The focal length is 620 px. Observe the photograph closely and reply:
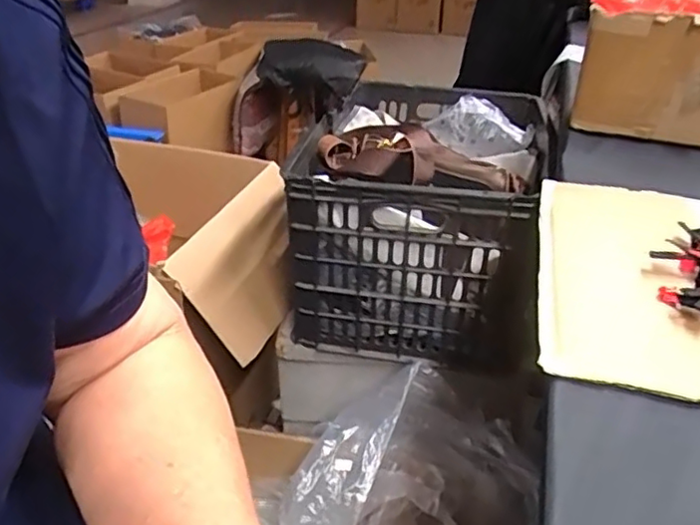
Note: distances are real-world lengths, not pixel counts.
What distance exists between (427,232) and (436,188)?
0.06 m

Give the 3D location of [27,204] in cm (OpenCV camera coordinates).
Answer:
(-11.2, -2.0, 20.9)

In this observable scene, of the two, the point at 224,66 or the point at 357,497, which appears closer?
the point at 357,497

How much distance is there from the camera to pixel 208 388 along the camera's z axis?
1.049 feet

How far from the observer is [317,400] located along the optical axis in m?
1.00

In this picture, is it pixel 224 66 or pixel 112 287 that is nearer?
pixel 112 287

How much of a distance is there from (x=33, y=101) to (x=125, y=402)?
0.15m

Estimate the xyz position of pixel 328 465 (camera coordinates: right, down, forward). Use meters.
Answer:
(-0.026, 0.237, 0.729)

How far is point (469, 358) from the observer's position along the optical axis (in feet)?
2.82

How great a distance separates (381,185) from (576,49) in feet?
2.07

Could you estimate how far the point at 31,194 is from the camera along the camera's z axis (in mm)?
209

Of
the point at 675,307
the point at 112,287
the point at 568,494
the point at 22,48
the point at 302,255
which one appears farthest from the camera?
the point at 302,255

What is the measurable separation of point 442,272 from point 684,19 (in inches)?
15.51

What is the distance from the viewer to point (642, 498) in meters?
0.34

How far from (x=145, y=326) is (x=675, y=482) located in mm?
294

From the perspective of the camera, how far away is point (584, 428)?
378 mm

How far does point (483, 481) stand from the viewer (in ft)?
2.64

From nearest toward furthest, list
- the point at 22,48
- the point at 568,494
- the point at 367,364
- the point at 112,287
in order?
the point at 22,48, the point at 112,287, the point at 568,494, the point at 367,364

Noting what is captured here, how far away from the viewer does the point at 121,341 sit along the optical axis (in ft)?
0.98

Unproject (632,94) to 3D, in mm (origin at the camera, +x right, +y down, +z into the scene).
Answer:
(334, -200, 741)

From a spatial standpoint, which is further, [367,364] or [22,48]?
[367,364]

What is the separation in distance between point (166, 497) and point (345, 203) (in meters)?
0.56

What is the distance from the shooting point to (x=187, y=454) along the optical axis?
0.27 m
